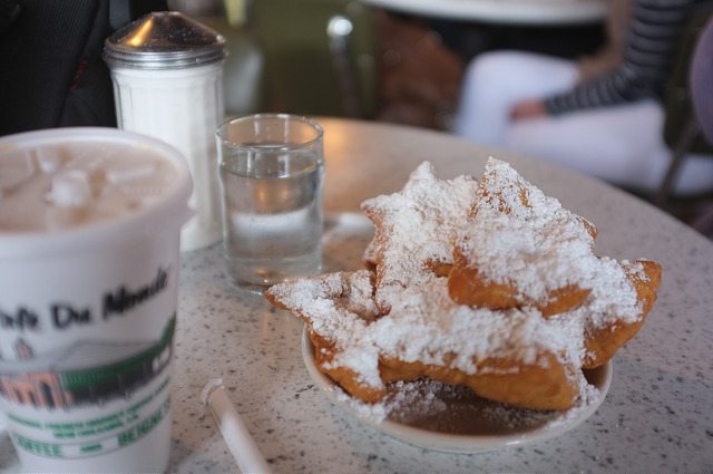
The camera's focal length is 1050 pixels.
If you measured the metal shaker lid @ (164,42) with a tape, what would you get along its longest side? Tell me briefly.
Roughly 6.8 cm.
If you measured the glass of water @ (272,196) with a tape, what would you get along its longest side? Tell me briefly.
Roughly 10.0 cm.
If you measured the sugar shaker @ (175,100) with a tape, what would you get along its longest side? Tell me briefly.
Roughly 13.8 cm.
